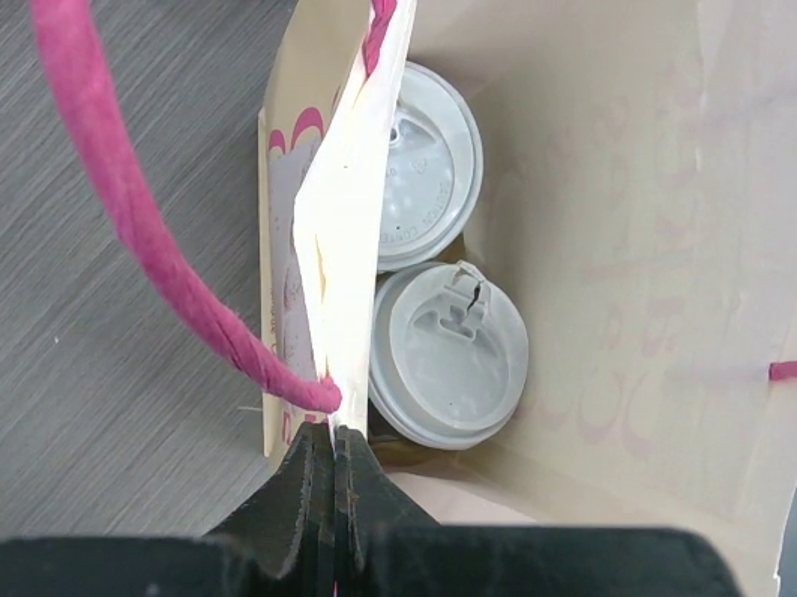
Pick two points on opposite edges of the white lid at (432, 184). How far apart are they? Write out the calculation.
Real size ≈ 7.5 cm
Endpoints: (424, 260), (445, 82)
Size in the image = √((445 - 424)² + (260 - 82)²) = 179 px
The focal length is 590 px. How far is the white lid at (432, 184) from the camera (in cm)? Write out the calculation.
Distance = focal length · real size / size in the image = 590 · 7.5 / 179 = 24.7 cm
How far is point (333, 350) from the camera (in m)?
0.139
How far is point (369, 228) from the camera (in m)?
0.151
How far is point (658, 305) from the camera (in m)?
0.201
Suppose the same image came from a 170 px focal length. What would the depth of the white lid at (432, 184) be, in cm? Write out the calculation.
Distance = focal length · real size / size in the image = 170 · 7.5 / 179 = 7.1 cm
